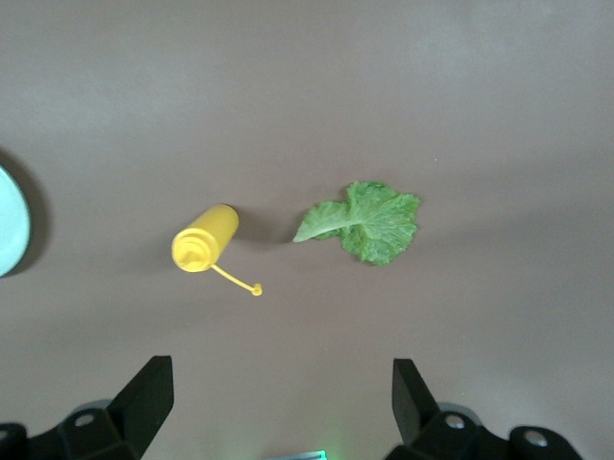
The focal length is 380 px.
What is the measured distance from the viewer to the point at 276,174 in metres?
0.506

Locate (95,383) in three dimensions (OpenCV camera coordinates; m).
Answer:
(-0.333, 0.242, 0.588)

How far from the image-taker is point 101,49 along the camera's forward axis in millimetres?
459

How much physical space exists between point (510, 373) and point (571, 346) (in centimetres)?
10.5

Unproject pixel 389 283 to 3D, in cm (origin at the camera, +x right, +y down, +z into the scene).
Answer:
(12.2, 7.9, 55.4)

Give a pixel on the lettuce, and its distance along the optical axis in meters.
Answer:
(366, 221), 0.504 meters

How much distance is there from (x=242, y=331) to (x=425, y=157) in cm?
36.8

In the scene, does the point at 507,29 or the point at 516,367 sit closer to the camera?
the point at 507,29

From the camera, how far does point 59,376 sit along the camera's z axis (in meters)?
0.583

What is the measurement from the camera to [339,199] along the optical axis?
0.517m

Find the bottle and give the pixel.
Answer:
(204,239)

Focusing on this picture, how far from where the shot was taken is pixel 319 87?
0.477 m

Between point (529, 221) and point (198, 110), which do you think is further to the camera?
point (529, 221)

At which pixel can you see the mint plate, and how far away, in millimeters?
[11,221], 505 millimeters

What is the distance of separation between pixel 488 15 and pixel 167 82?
409 mm

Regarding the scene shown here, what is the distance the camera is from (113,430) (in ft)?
0.349

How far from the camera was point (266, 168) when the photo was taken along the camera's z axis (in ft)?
1.652

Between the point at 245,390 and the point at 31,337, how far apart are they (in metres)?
0.333

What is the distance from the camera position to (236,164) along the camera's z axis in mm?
501

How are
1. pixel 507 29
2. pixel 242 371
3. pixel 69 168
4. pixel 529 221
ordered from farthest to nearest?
pixel 242 371 → pixel 529 221 → pixel 69 168 → pixel 507 29
